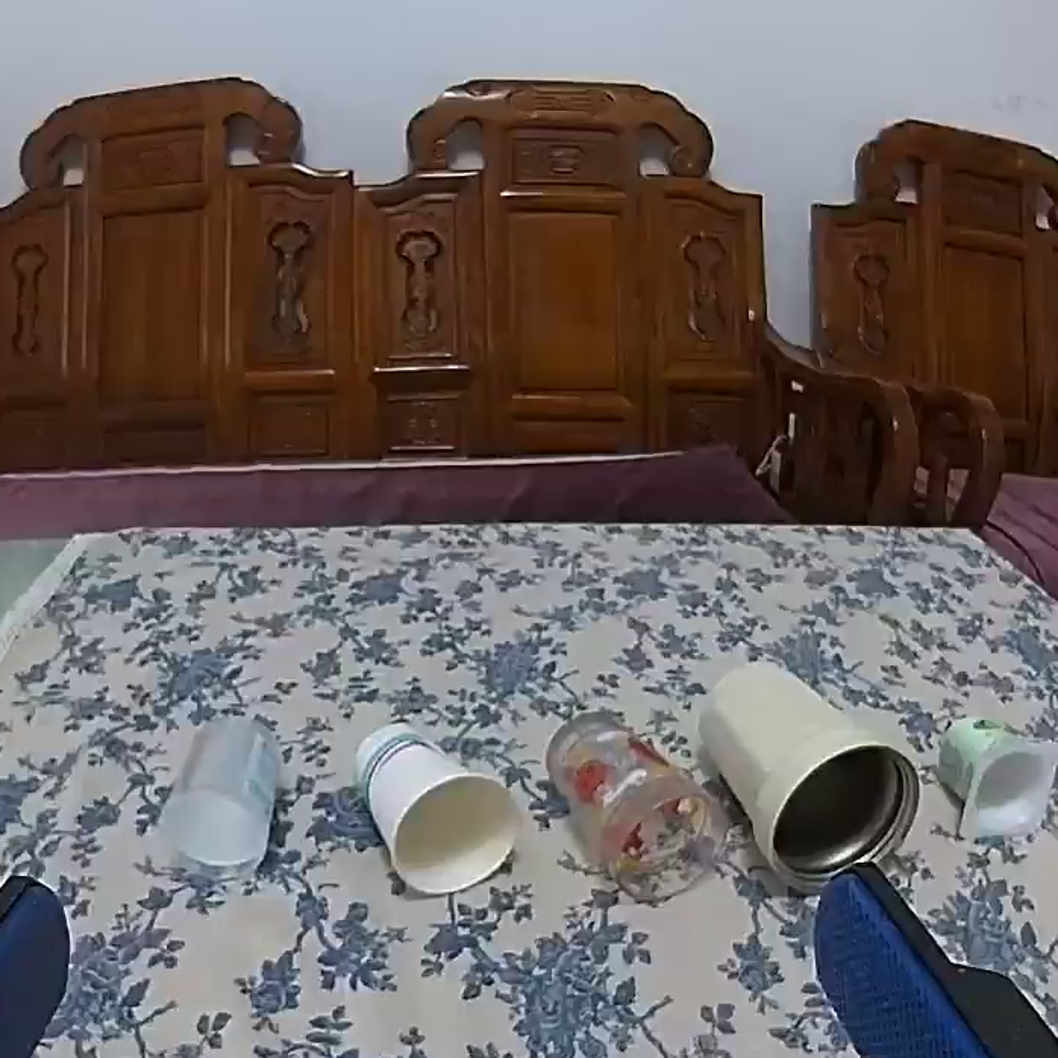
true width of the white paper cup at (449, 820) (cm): 6.2
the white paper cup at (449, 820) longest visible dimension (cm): 9.5
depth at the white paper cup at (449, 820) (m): 0.468
